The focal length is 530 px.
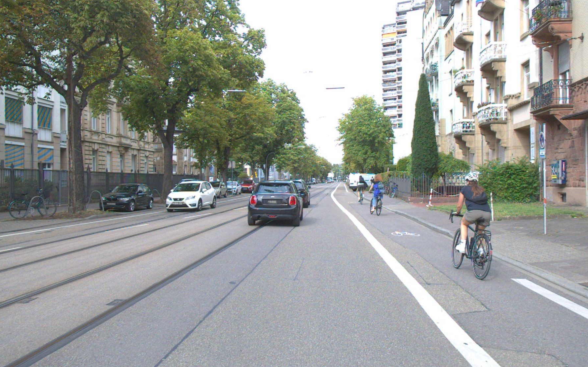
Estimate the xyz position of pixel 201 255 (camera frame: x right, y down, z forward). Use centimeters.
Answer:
(-182, 134, 1050)

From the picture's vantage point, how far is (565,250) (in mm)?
10973

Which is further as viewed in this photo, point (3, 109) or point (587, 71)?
point (3, 109)

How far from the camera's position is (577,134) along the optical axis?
74.0 feet

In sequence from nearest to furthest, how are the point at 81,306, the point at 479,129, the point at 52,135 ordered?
1. the point at 81,306
2. the point at 479,129
3. the point at 52,135

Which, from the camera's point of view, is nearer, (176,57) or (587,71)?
(587,71)

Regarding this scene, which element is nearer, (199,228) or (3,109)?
(199,228)

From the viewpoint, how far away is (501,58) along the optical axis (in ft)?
102

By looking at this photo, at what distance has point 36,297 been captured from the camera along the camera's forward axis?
6877mm

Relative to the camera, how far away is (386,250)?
457 inches

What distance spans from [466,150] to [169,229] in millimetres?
30771

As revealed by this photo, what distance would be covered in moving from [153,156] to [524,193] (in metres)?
45.4

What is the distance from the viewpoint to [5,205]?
26.3 meters

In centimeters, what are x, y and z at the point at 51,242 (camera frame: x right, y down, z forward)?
(-585, 136, 1292)

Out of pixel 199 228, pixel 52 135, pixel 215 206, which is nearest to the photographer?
pixel 199 228

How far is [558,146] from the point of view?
24.6 m

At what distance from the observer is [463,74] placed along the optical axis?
128 ft

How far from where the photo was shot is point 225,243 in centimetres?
1245

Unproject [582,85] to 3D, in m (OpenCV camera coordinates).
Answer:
(11.96, -3.86, 21.93)

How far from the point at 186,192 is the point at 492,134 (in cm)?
1951

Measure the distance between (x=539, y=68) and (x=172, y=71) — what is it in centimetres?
1963

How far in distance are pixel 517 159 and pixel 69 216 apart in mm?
23666

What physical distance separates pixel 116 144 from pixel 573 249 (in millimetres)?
47158
